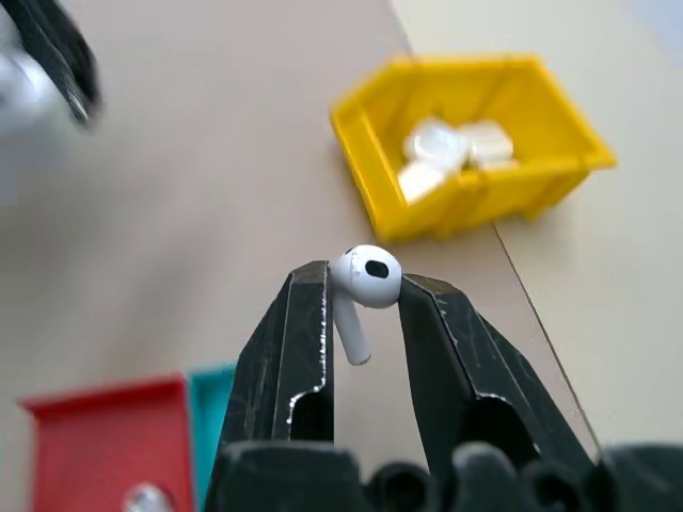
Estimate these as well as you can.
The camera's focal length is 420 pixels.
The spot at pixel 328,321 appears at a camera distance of 0.071 m.
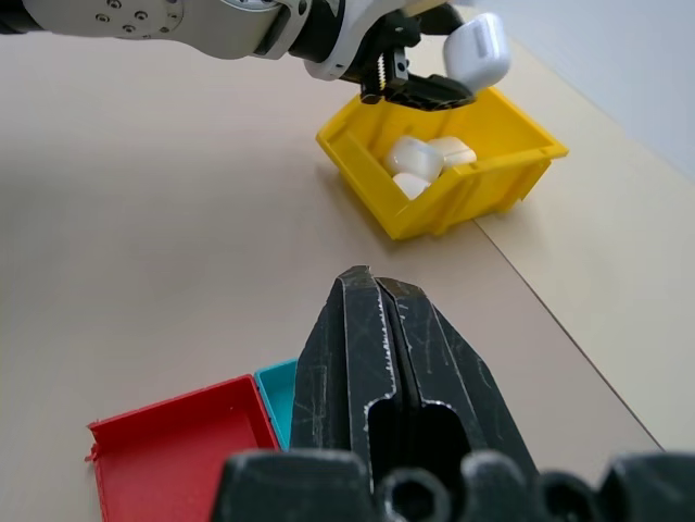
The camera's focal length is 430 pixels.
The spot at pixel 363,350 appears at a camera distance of 0.065 m.
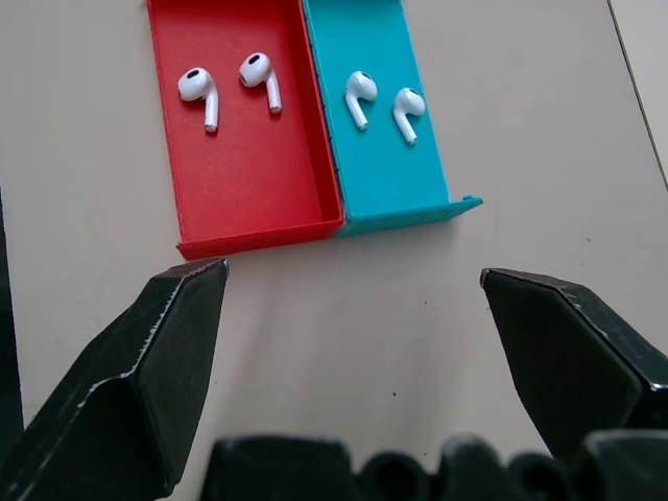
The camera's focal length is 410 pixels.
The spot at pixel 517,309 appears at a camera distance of 0.087 m.
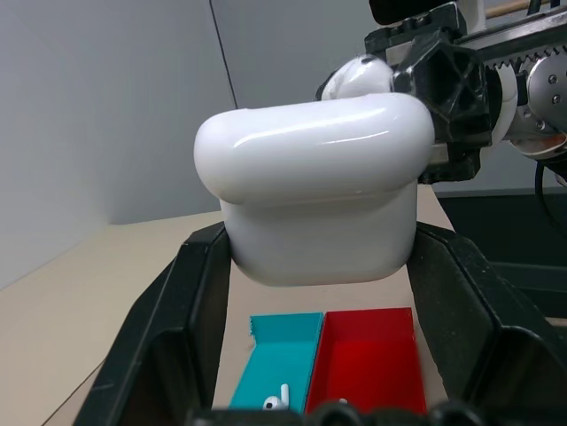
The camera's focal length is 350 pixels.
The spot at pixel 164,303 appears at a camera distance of 0.064 m.
